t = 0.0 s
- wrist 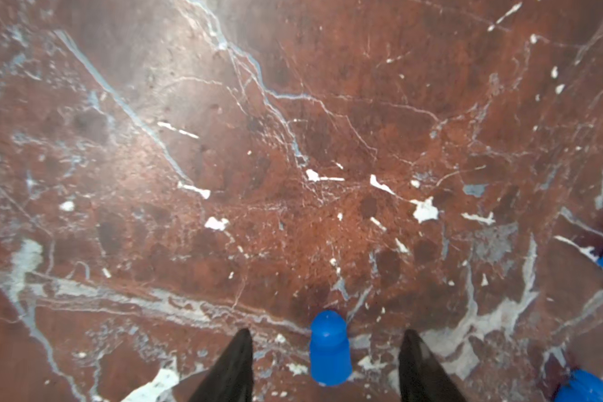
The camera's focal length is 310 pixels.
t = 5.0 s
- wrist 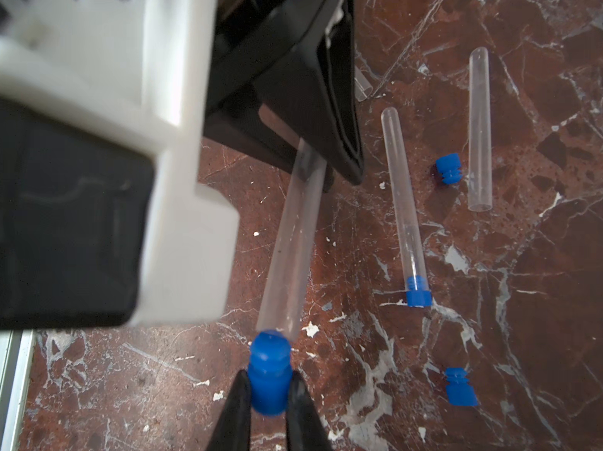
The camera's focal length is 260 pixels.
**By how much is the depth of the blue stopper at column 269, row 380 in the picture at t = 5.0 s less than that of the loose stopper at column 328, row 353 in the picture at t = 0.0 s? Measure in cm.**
3.4 cm

